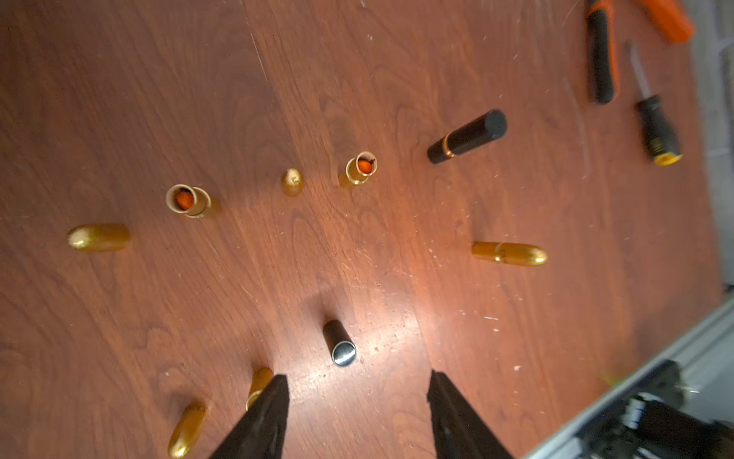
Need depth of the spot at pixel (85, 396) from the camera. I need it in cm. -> about 19.4 cm
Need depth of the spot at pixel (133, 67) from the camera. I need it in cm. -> about 19.5 cm
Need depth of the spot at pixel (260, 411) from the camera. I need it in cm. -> about 7.4 cm
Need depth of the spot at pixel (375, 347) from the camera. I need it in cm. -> about 25.4 cm
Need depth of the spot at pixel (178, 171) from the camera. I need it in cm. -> about 20.4 cm
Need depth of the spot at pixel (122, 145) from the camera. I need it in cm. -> about 19.4 cm
